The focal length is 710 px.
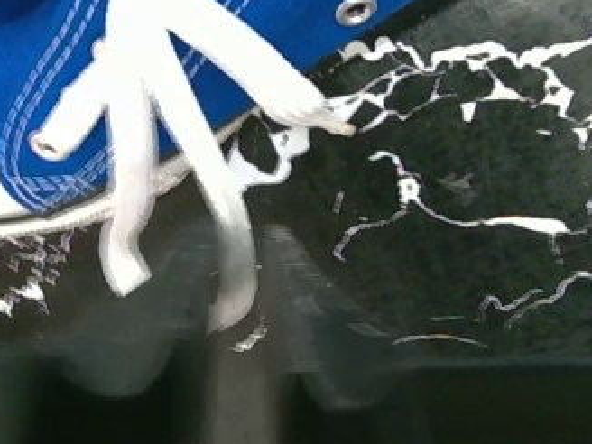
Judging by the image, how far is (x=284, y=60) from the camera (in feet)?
0.44

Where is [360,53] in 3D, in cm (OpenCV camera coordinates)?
(1.7, -4.4, 18.1)

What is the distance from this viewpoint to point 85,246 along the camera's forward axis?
0.23m

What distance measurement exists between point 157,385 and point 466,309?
13.6 cm

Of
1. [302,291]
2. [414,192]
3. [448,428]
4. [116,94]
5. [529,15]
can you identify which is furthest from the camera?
[414,192]

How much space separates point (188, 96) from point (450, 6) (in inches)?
2.89

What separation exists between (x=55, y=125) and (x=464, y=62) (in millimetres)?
100

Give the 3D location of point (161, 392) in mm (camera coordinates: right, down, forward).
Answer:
(-13, 17, 70)

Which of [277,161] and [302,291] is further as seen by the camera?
[277,161]

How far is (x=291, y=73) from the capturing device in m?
0.13

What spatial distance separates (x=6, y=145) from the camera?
167mm

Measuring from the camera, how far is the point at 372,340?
88mm

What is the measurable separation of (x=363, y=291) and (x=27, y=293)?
0.383 ft

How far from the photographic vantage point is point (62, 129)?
15.8 cm

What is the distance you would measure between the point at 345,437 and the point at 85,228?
0.19 meters

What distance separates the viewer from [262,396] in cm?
21.9

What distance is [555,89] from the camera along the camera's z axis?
0.17 m

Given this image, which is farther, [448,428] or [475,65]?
[475,65]

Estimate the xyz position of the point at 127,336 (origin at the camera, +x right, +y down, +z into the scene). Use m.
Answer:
(-0.021, 0.014, 0.086)

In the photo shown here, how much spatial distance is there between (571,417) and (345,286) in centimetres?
16.7

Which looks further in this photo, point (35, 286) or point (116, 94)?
point (35, 286)

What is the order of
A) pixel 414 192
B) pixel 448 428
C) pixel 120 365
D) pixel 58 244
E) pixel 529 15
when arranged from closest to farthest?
pixel 448 428 → pixel 120 365 → pixel 529 15 → pixel 414 192 → pixel 58 244

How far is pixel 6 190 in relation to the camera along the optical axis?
0.578ft
